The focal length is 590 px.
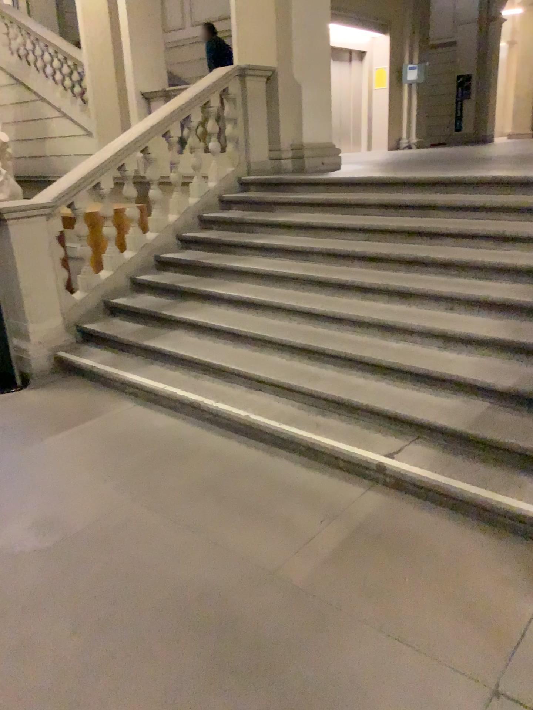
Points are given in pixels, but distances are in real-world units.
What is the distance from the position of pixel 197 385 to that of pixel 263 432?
26.6 inches

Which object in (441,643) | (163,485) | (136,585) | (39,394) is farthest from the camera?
(39,394)

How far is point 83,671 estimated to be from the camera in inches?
77.3

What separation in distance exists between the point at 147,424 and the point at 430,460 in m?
1.76

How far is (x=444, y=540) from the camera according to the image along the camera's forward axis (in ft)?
8.23

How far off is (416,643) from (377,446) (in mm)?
1180

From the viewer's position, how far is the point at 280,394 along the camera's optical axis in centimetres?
375

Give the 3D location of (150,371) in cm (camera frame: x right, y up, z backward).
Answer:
(-81, -17, -414)

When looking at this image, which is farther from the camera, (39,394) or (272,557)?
(39,394)

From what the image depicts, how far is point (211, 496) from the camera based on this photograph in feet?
9.55

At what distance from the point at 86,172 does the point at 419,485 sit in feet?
12.1

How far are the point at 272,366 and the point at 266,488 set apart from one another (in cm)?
103

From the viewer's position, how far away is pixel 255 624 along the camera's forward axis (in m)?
2.12

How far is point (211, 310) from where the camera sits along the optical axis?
4418 mm

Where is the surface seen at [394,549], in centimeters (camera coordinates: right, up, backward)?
(54, -85, -247)

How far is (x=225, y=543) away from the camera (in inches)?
101

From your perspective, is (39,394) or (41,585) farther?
(39,394)

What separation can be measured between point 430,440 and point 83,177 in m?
3.52

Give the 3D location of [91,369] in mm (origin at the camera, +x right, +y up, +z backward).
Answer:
(-1305, -163, -4422)

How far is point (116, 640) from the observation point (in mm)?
2080

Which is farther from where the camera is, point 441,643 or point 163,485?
point 163,485

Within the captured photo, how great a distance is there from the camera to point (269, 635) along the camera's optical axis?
207cm

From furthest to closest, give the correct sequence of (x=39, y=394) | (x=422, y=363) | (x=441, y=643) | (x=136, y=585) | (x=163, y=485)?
1. (x=39, y=394)
2. (x=422, y=363)
3. (x=163, y=485)
4. (x=136, y=585)
5. (x=441, y=643)
